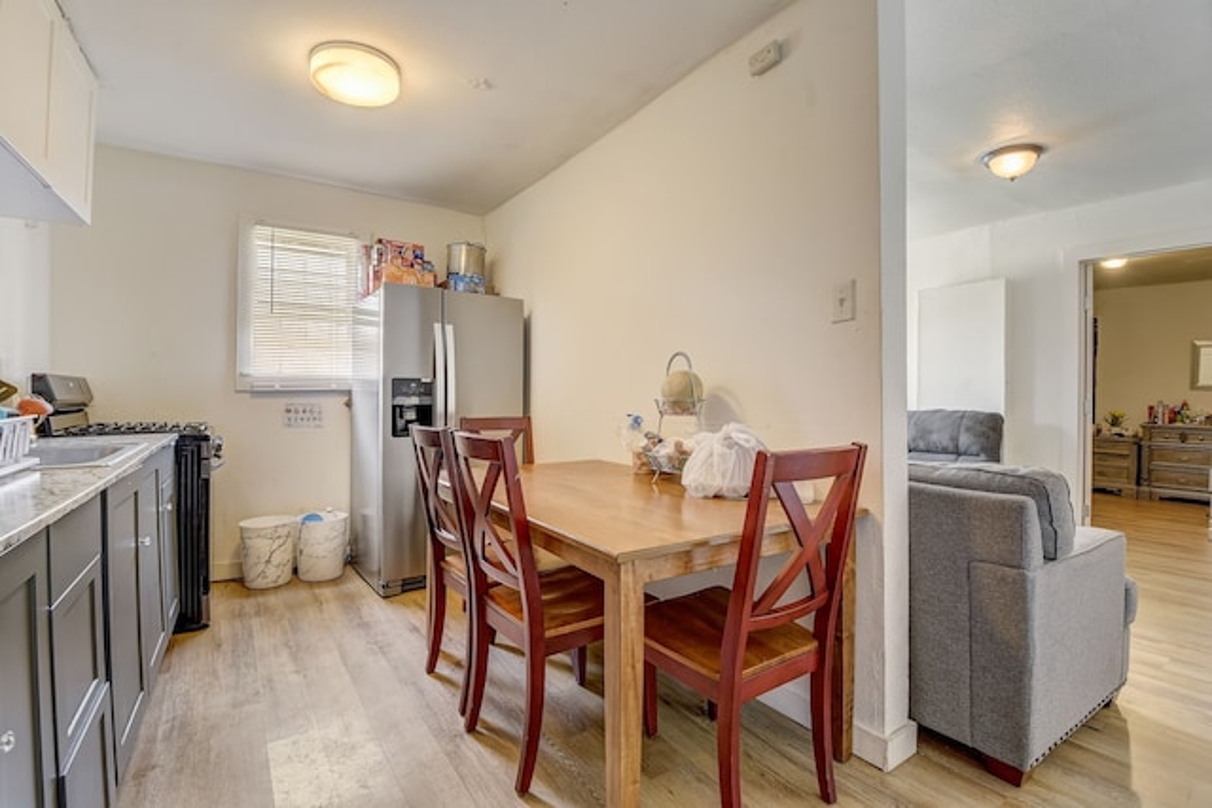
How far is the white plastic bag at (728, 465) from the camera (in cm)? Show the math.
Edge pixels: (690, 447), (765, 447)
Physical size ~ 24.1 cm
Size in the image = 765 - 690 = 75 px
Focal length ~ 580 px
Depth = focal length * physical size / size in the image = 580 * 24.1 / 75 = 186.4 cm
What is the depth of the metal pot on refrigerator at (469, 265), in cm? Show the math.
Edge pixels: (466, 241), (466, 283)
Physical size ~ 27.3 cm
Size in the image = 283 - 241 = 42 px
Depth = focal length * physical size / size in the image = 580 * 27.3 / 42 = 377.0 cm
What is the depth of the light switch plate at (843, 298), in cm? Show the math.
Edge pixels: (844, 281), (844, 323)
Physical size ~ 13.0 cm
Size in the image = 323 - 281 = 42 px
Depth = focal length * physical size / size in the image = 580 * 13.0 / 42 = 179.5 cm
